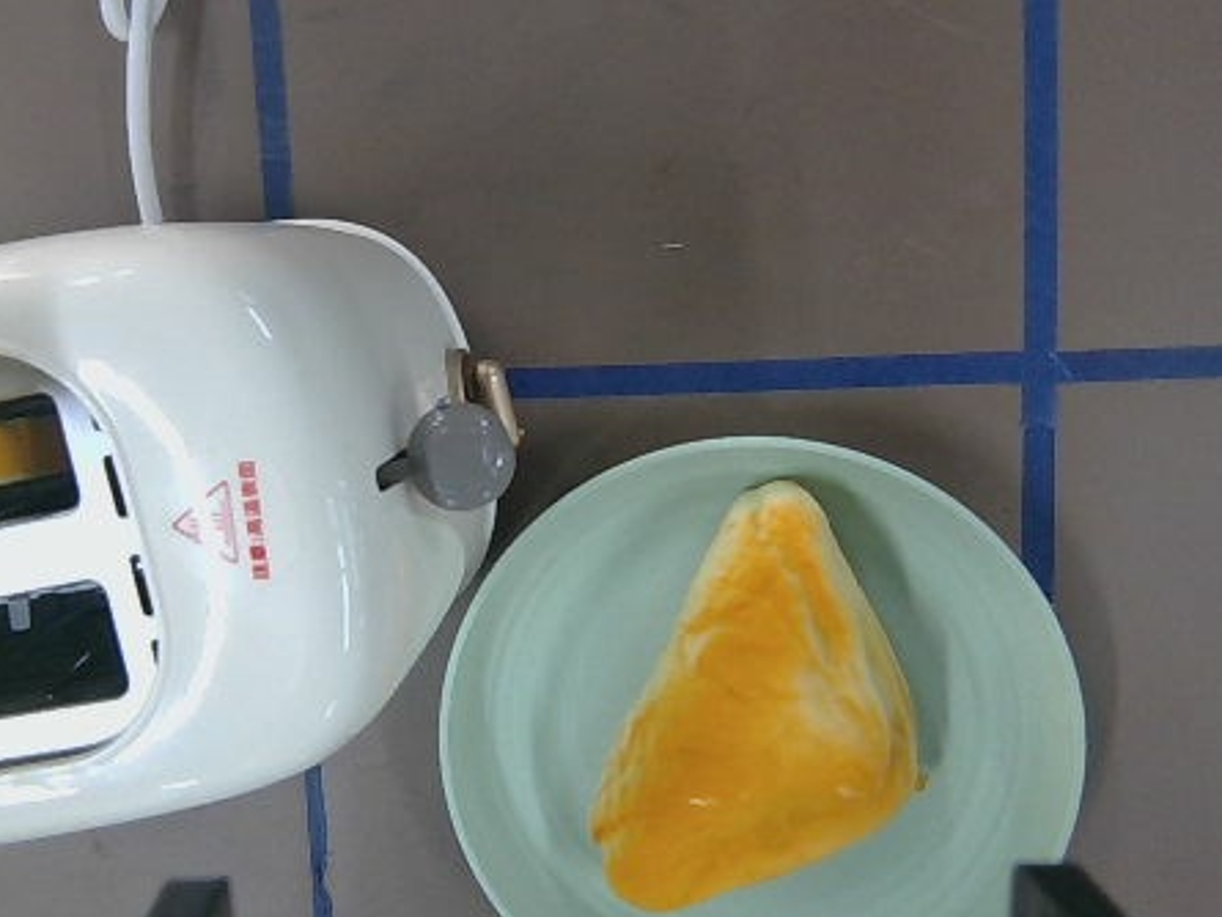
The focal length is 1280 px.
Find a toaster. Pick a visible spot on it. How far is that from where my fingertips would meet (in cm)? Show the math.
Where the fingertips would meet: pixel (613, 896), depth ≈ 16.0 cm
Toaster: pixel (149, 627), depth ≈ 27.2 cm
Ahead = object depth − fingertip depth = 27.2 − 16.0 = 11.2 cm
Right of the fingertips ≈ -9.0 cm
Down from the fingertips ≈ -1.7 cm
Distance = √(ahead² + right² + down²) = √(11.2² + (-9.0)² + (-1.7)²) = 14.5 cm
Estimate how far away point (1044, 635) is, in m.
0.39
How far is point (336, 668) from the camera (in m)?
0.27
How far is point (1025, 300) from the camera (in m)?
0.39
